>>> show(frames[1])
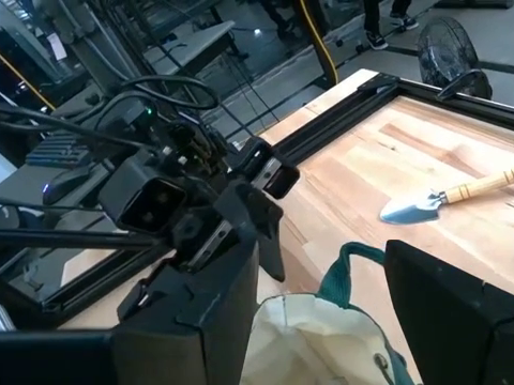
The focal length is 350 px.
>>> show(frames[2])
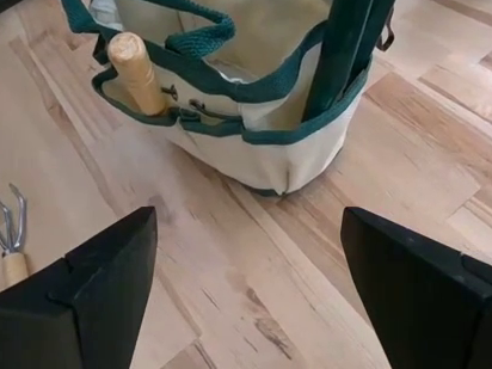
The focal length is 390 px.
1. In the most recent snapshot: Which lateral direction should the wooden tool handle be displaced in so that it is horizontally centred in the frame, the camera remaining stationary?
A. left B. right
B.
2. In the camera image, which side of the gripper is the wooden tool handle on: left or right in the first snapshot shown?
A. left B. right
B.
